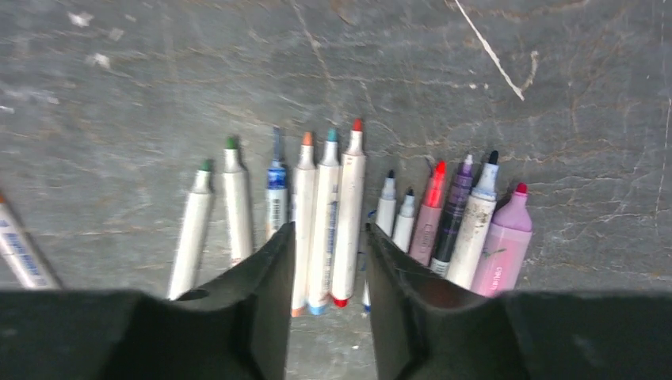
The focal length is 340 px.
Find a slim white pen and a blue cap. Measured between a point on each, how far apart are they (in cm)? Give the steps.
Slim white pen: pixel (351, 195), depth ≈ 19.7 cm
Blue cap: pixel (315, 310), depth ≈ 21.0 cm
Offset across the image ≈ 7.4 cm
Depth offset = 21.0 - 19.7 = 1.3 cm
Distance = √(offset across the image² + depth offset²) = √(7.4² + 1.3²) = 7.5 cm
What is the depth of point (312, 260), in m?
0.208
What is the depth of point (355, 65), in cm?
18.9
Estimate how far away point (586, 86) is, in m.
0.180
